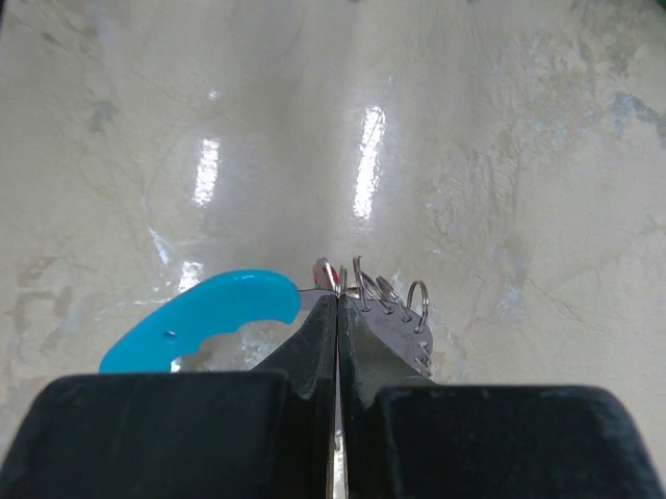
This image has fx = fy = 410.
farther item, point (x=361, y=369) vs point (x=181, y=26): point (x=181, y=26)
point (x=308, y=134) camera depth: 267 mm
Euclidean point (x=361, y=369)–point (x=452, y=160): 222 mm
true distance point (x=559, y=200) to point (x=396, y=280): 126 mm
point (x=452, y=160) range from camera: 274 mm
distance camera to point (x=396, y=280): 264 mm
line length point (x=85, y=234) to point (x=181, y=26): 149 mm
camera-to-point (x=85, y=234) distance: 251 mm
